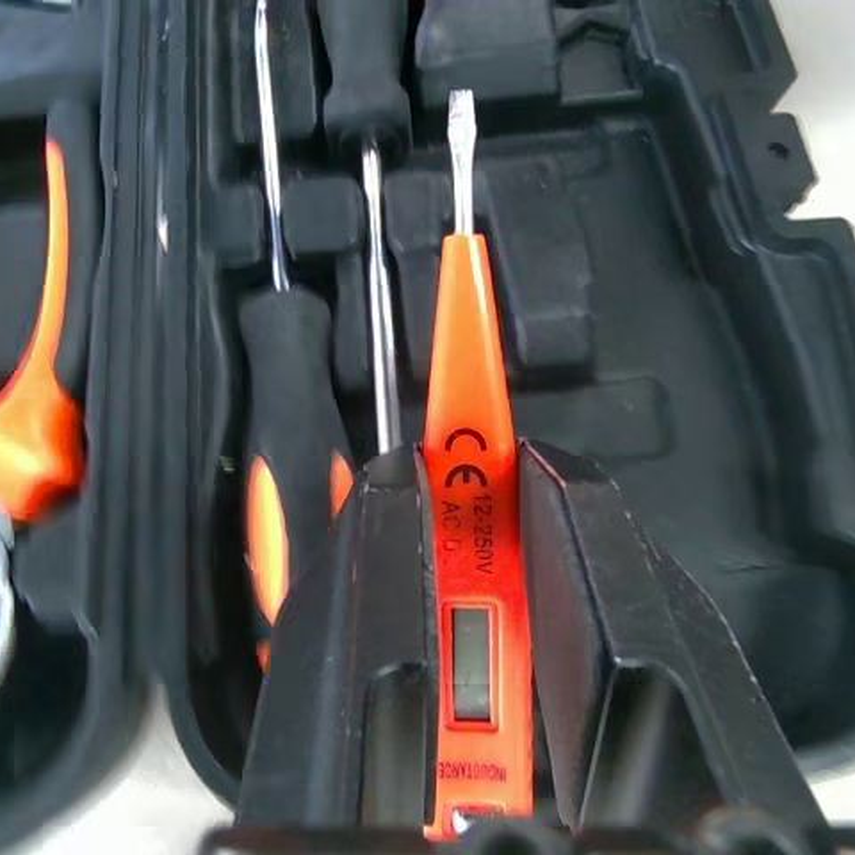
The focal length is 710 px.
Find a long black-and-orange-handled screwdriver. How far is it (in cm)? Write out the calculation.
Pixel: (300, 476)
Edge pixels: (240, 312), (328, 310)
Apparent size = sqrt((328 - 240)^2 + (312 - 310)^2) = 88 px
Actual size ≈ 1.8 cm
Distance from the camera = focal length * actual size / apparent size = 710 * 1.8 / 88 = 14.5 cm
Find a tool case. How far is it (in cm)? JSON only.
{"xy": [695, 342], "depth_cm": 15.2}
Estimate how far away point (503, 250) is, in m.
0.151
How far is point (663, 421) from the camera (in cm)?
14.7
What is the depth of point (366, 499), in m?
0.081
